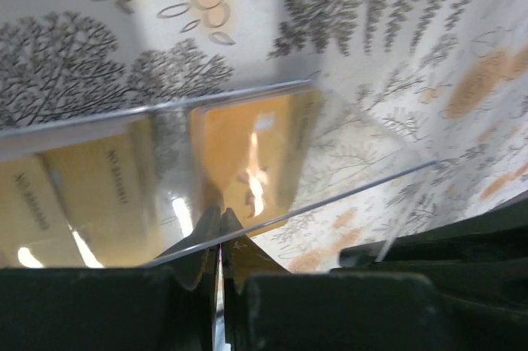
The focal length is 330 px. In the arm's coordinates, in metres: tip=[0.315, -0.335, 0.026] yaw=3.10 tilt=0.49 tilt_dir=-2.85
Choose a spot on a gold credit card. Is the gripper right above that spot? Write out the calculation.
Gold credit card: at (1, 195)
Going straight down, the gripper lands at: (211, 202)
Offset right in the image ≈ -0.076 m
Offset up in the image ≈ 0.037 m
Image right, in the arm's axes = (cos(yaw), sin(yaw)) = (cos(3.10), sin(3.10)) = (-0.999, 0.042)
Image up, in the arm's axes = (-sin(yaw), cos(yaw)) = (-0.042, -0.999)
Move = offset right × image right + offset up × image up = -0.076 × (-0.999, 0.042) + 0.037 × (-0.042, -0.999) = (0.074, -0.040) m
Goal = tip + move = (0.315, -0.335) + (0.074, -0.040) = (0.389, -0.375) m
Distance to move = √(0.074² + (-0.040)²) = 0.084 m
Lined up (within 0.02 m)? 0.084 ≥ 0.02, so no
